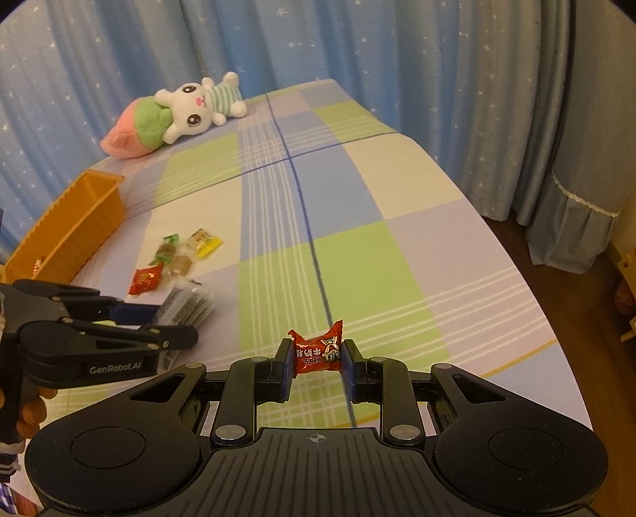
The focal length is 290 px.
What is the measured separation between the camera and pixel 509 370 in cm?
17.0

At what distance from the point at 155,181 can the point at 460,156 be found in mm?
1095

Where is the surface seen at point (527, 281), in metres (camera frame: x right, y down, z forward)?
(0.874, 0.024, 1.017)

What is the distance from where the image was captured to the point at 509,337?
0.606 ft

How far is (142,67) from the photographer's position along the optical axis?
1.962 ft

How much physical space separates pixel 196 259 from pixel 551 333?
13.40 inches

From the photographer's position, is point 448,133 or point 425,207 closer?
point 425,207

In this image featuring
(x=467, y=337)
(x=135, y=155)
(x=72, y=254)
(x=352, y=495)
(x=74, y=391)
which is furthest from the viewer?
(x=135, y=155)

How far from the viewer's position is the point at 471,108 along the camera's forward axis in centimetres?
87.5

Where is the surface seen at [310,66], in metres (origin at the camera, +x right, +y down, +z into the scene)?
(-0.019, -0.550, 0.645)

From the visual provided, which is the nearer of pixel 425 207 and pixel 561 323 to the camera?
pixel 425 207

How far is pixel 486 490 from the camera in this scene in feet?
0.118

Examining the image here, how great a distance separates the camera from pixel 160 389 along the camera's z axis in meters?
0.075

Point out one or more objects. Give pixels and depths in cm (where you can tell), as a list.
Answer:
- plush rabbit (199, 107): 49.8 cm
- orange bin (72, 223)
- red candy (317, 354): 13.8 cm

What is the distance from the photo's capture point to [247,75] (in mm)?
679

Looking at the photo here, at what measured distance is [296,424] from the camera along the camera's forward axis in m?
0.181

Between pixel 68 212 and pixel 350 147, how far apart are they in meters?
0.520

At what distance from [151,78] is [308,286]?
2.821 ft
